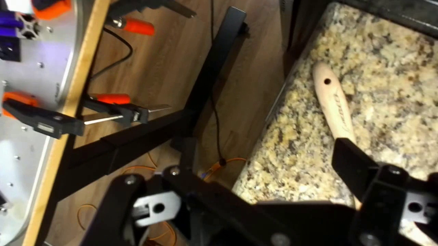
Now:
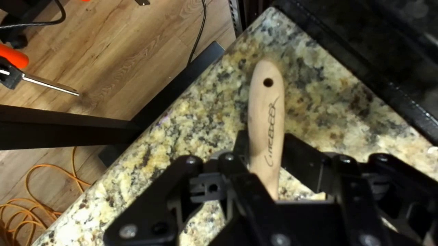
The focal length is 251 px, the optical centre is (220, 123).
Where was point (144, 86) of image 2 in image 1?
[181, 73]
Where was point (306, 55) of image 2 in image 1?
[374, 29]
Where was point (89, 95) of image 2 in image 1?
[139, 99]
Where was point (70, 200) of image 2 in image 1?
hidden
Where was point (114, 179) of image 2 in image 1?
[264, 156]
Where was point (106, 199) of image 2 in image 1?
[263, 169]
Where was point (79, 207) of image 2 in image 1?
[247, 180]
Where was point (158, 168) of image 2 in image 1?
[291, 140]
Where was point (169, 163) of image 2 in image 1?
[297, 135]
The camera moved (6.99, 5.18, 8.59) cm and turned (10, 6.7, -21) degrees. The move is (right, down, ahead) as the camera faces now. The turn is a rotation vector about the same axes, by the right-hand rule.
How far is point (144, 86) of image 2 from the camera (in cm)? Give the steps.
Same point in image 1: (181, 73)
Lens distortion: small
With the camera's turn undone = (181, 73) rotated by (-10, -6.7, 21) degrees = (165, 100)
Shift in x = 165 - 144 = 21 px
Pixels from centre = 165 - 220 = -55 px
Depth = (focal length * move right - pixels from centre * move ahead) / shift = (251 * 6.99 - (-55) * 8.59) / 21 = (1754.49 - (-472.45)) / 21 = 2226.94 / 21 = 106.0 cm
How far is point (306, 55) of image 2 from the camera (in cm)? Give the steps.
Same point in image 1: (374, 29)
Lens distortion: small
With the camera's turn undone = (374, 29) rotated by (-10, -6.7, 21) degrees = (346, 130)
Shift in y = 130 - 55 = 75 px
Pixels from centre = 130 - 123 = 7 px
Depth = (focal length * move down - pixels from centre * move ahead) / shift = (251 * 5.18 - 7 * 8.59) / 75 = (1300.18 - 60.13) / 75 = 1240.05 / 75 = 16.5 cm
